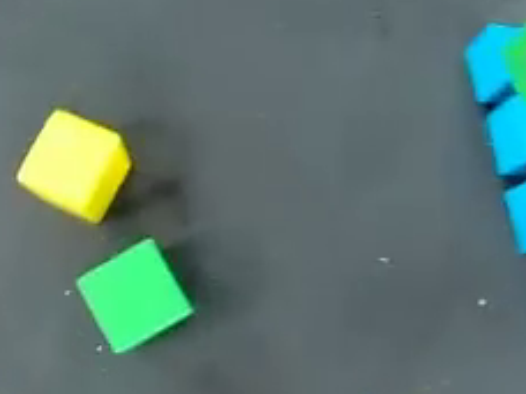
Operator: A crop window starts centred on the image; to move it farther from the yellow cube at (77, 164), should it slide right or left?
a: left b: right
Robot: b
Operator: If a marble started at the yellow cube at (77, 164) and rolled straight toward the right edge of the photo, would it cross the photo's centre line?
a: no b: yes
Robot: b
